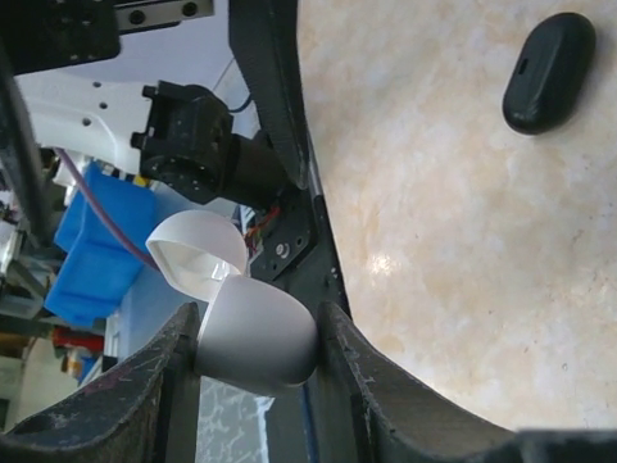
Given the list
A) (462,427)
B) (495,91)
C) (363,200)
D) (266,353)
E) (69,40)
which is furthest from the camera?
(363,200)

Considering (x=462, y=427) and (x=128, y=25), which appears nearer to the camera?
(x=462, y=427)

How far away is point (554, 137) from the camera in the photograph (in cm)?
31.1

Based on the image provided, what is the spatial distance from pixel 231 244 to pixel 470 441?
3.83 inches

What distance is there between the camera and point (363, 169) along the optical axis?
455 millimetres

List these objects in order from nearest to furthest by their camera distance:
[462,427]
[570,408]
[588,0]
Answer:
[462,427] → [570,408] → [588,0]

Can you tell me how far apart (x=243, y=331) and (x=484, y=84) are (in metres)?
0.307

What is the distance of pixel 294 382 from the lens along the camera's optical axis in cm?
12.1

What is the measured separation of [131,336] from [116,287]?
99 millimetres

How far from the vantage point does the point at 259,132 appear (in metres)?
0.613

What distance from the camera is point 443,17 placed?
1.386ft

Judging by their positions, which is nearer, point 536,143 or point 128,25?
point 128,25

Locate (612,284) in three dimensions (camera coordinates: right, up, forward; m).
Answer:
(0.140, -0.024, 0.263)

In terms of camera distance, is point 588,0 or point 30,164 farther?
point 588,0

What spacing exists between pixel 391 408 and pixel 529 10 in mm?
340

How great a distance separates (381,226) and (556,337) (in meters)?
0.164

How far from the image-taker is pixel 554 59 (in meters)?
0.297

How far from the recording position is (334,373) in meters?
0.114

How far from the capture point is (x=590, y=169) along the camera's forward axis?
0.945 ft

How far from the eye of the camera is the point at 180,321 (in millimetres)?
123

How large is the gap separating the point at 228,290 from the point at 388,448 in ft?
0.195

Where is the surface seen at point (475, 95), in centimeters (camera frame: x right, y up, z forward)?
(10.9, 8.9, 37.2)

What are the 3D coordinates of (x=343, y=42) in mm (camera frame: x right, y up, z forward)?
(33, 183, 541)
